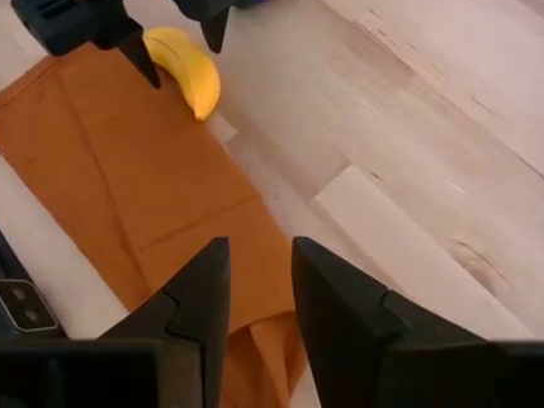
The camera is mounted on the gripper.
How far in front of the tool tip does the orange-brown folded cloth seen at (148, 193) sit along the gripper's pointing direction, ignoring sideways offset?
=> 198 mm
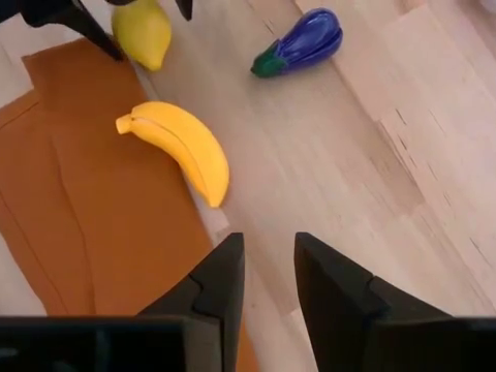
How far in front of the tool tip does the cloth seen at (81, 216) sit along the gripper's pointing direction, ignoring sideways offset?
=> 139 mm
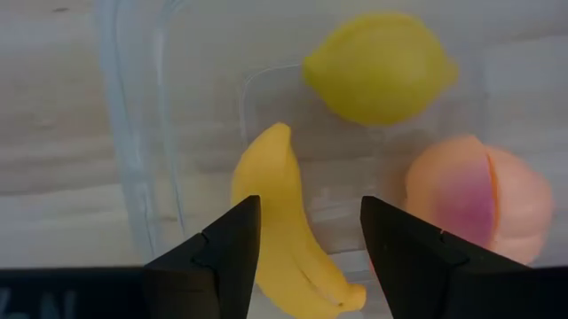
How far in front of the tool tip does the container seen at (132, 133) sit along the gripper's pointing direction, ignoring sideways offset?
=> 36 mm
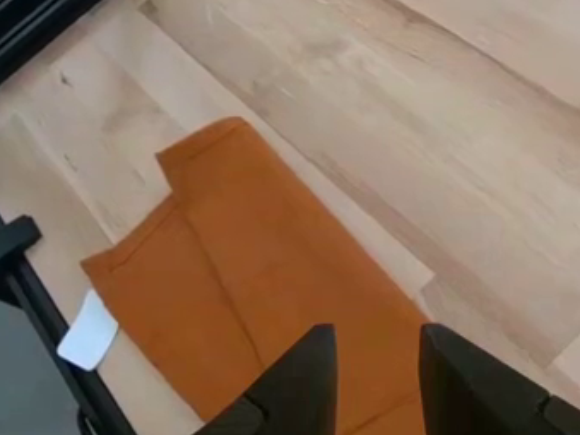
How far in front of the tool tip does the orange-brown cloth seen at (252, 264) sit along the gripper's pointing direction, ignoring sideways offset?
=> 233 mm
